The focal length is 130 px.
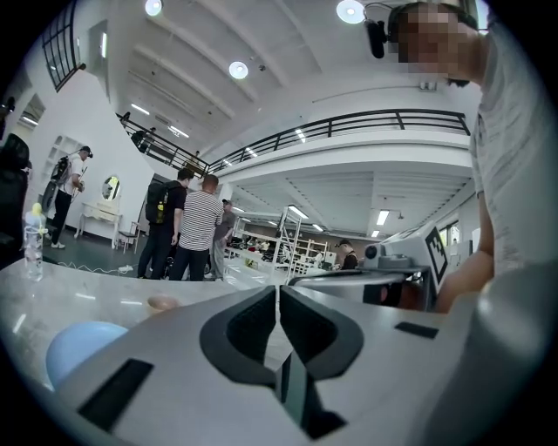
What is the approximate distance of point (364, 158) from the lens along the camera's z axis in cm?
152.4

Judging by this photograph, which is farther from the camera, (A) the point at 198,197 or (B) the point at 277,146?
(B) the point at 277,146

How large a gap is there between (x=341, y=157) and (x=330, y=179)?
969 mm

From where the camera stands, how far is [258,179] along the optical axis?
9.561ft

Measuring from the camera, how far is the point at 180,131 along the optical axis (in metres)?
5.717

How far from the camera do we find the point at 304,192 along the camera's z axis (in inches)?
142.23

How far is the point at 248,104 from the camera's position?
4.623m

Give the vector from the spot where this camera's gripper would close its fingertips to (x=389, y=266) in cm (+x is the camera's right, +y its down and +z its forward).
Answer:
(11.7, -0.1, 0.7)

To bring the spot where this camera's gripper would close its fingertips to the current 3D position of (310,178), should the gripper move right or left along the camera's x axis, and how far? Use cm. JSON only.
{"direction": "right", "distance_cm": 73.9}

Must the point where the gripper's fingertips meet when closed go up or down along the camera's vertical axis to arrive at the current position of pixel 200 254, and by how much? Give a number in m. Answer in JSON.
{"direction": "down", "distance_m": 0.339}

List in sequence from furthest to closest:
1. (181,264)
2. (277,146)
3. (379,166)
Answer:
(277,146), (379,166), (181,264)

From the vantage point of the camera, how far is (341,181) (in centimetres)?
263.9

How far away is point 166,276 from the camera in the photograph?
158.3 centimetres

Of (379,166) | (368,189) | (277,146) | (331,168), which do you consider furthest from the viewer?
(277,146)

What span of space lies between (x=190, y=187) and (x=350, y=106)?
6077 millimetres

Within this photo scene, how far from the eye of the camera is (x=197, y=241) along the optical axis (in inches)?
51.68

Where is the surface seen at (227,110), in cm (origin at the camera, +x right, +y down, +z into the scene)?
(-229.4, -508.9, 479.6)

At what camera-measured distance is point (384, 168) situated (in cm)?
150.9

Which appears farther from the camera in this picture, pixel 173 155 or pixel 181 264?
pixel 173 155

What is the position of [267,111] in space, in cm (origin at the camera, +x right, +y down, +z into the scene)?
(-38.4, -397.7, 396.1)

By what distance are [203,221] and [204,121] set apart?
733.1 centimetres

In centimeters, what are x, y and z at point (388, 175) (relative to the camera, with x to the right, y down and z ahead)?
(201.1, -81.6, 191.0)

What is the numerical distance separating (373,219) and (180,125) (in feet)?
34.209

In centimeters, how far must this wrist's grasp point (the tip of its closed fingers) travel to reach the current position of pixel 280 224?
207.0

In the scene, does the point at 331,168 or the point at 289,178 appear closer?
the point at 331,168

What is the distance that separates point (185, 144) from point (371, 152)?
30.467 feet

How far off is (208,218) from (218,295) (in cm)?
96.6
